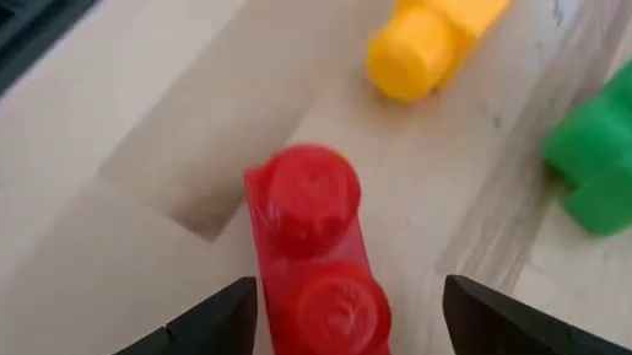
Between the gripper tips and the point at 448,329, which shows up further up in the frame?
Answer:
In the frame, the gripper tips appear further up.
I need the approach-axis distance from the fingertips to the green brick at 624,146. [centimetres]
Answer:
2.8 cm along the approach axis.
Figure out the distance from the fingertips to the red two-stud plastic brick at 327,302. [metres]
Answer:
I estimate 0.019 m.
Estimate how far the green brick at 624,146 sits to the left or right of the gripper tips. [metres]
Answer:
From here, 0.088 m to the right.
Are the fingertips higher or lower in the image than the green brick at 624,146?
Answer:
The fingertips are lower in the image.
